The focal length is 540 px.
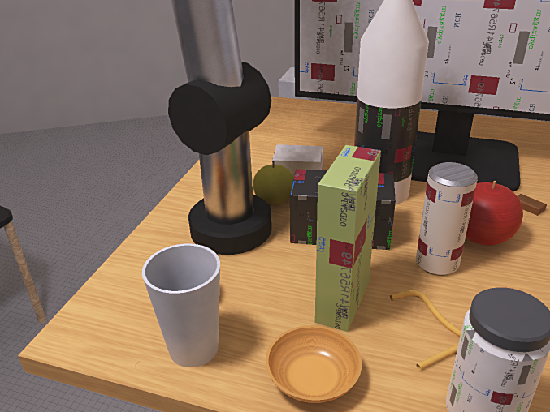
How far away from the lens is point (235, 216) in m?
0.71

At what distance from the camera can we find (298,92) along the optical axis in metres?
0.94

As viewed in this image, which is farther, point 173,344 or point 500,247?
point 500,247

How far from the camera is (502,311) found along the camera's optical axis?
1.423 ft

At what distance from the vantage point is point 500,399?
44.3 centimetres

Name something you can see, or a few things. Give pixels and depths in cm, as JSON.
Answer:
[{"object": "bottle", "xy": [392, 83], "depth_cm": 70.3}, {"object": "box", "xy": [345, 234], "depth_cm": 52.5}, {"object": "cup", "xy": [187, 308], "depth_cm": 49.9}, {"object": "bowl", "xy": [313, 363], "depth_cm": 55.1}]

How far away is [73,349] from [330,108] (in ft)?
2.41

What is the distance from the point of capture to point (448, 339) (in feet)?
1.91

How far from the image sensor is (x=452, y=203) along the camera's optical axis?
60.8 cm

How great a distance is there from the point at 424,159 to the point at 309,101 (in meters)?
0.34

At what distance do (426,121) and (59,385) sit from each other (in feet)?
4.46

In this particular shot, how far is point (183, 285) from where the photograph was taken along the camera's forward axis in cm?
56.7

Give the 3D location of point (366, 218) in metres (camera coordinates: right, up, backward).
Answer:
(0.096, -0.013, -0.564)

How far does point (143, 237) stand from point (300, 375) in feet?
1.07

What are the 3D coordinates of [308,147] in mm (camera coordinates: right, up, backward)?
(55, 97, -890)

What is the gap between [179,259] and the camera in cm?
55.2
